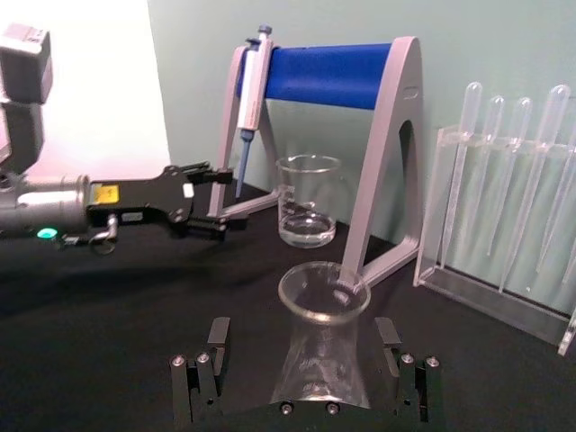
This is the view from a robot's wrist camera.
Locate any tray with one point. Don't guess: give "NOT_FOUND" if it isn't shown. NOT_FOUND
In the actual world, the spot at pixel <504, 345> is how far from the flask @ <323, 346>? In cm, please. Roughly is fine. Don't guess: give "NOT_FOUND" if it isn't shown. 26 cm
